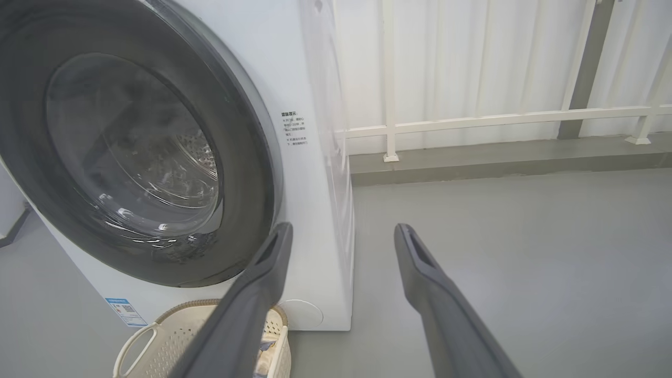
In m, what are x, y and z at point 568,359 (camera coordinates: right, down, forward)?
(0.419, 0.306, 0.436)

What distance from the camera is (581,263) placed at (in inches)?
24.01

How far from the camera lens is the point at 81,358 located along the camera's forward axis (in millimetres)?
560

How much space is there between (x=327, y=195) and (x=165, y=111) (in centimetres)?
26.9

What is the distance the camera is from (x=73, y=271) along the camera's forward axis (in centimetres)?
85.8

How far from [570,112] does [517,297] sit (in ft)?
2.851

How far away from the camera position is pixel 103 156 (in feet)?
1.432

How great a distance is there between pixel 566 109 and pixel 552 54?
0.733ft

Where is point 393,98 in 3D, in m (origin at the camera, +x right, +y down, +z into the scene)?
(0.237, -0.361, 1.041)

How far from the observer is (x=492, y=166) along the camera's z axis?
1037 millimetres

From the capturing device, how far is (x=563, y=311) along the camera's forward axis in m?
0.515

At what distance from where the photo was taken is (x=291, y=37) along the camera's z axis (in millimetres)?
285

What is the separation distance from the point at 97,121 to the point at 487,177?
1.202 meters

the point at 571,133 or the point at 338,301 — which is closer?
the point at 338,301

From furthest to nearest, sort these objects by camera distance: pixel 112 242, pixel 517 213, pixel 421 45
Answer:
pixel 421 45 > pixel 517 213 > pixel 112 242

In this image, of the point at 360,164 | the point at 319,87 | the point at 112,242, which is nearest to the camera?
the point at 319,87

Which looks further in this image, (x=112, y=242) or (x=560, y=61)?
(x=560, y=61)

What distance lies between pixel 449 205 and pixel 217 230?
31.13 inches

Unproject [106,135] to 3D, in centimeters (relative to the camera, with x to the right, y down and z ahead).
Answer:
(-37.8, -8.8, 41.6)

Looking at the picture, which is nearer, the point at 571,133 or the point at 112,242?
the point at 112,242

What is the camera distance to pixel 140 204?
46.6 cm

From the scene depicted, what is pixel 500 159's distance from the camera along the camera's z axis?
41.04 inches

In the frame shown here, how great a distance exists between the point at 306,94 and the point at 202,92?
11.7 cm
